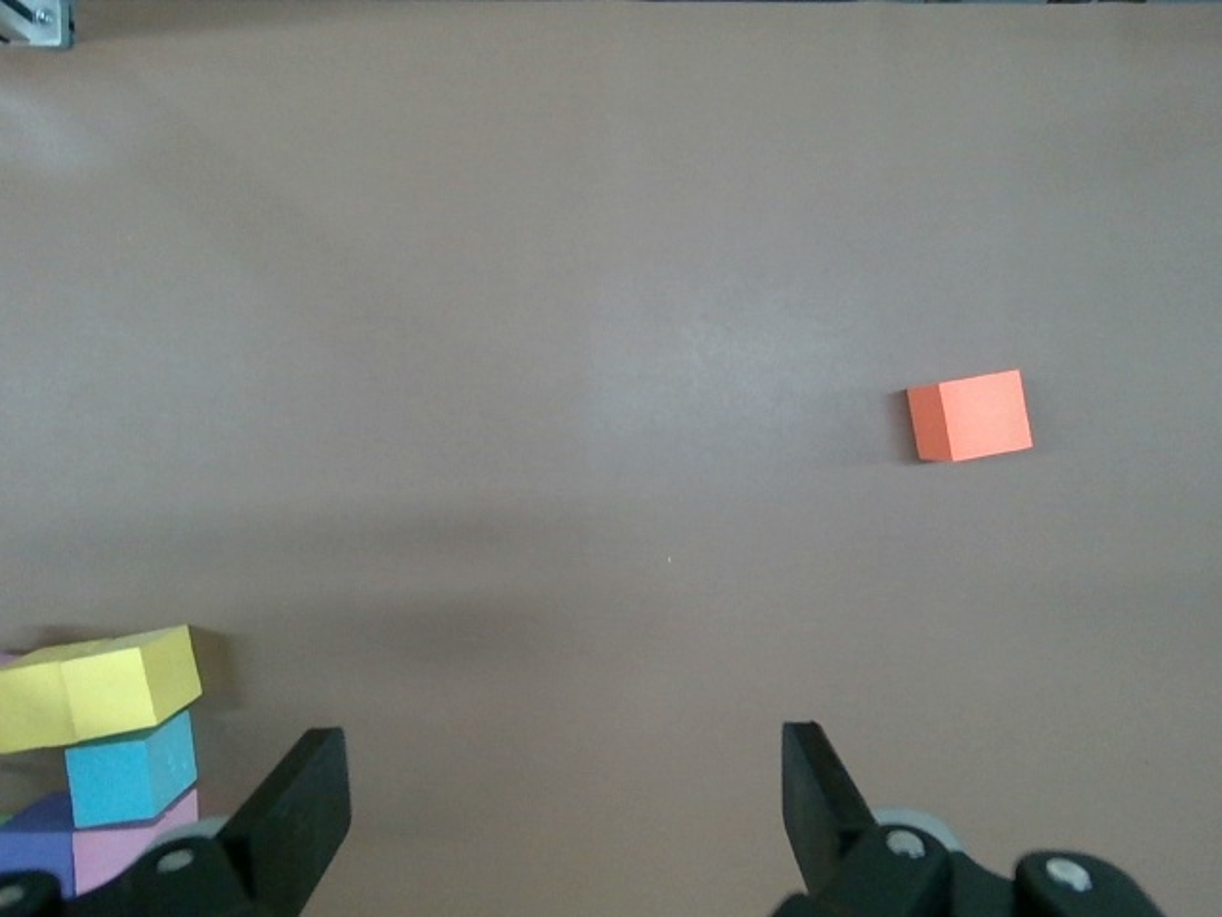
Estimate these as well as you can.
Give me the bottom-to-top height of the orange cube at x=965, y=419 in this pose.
I'd say 5.7 cm.
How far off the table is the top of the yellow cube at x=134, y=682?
It reaches 6.5 cm.
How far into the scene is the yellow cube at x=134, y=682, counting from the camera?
53.4 cm, roughly.
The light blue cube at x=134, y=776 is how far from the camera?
53.6 cm from the camera.
